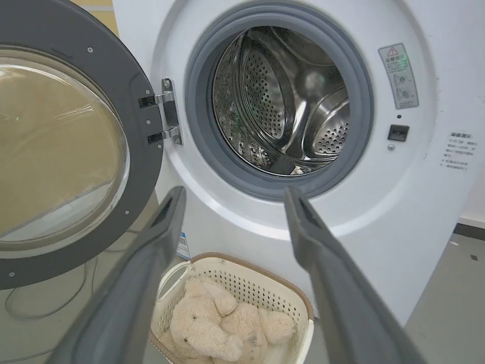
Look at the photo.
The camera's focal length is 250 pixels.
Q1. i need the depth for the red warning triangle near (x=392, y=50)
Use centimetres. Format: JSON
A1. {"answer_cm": 30.0}

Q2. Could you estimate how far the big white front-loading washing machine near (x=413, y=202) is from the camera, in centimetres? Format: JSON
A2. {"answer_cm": 35.2}

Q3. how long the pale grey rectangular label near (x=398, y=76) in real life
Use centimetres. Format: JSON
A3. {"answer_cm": 8.2}

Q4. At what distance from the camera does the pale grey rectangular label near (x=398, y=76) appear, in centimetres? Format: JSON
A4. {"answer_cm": 30.9}

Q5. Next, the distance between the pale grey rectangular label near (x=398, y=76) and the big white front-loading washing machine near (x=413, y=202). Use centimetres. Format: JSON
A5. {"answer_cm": 17.8}

